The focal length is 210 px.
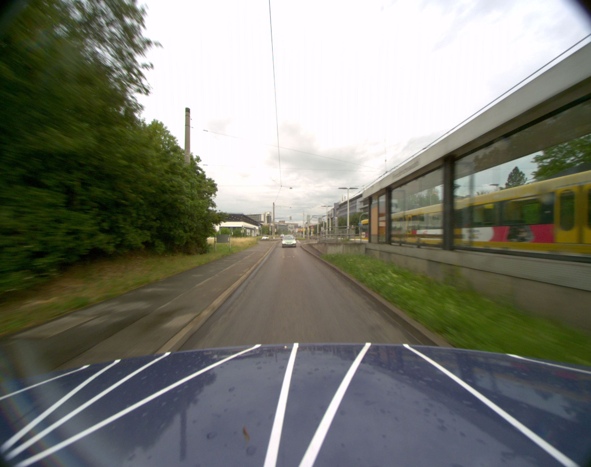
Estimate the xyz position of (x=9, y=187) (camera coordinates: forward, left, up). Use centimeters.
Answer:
(358, 475, 76)

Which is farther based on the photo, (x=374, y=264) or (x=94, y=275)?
(x=374, y=264)

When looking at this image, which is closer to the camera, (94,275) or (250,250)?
(94,275)

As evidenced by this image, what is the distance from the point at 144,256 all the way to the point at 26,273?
20.3 feet

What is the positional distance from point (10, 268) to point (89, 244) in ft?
5.46

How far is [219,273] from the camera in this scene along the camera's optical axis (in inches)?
333

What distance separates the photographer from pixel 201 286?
6.36m

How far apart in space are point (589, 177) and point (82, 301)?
1468cm

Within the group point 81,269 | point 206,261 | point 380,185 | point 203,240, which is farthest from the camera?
point 203,240

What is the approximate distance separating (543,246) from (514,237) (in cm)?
113

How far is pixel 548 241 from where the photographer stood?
7.87 metres

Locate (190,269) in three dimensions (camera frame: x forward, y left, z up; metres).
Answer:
(9.03, 4.42, -1.54)

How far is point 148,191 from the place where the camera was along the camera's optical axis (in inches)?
294

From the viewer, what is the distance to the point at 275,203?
68713 mm

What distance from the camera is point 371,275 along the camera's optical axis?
6467mm

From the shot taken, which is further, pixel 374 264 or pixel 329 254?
pixel 329 254

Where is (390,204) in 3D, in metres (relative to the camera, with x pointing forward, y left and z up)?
(8.60, -3.84, 1.15)

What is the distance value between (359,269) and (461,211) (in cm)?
344

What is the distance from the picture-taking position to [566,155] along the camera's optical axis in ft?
73.4

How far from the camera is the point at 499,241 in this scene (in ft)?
32.5

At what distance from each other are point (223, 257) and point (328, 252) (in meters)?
6.60

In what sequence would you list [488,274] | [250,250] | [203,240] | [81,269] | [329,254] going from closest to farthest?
[488,274]
[81,269]
[329,254]
[203,240]
[250,250]

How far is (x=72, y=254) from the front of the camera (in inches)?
205
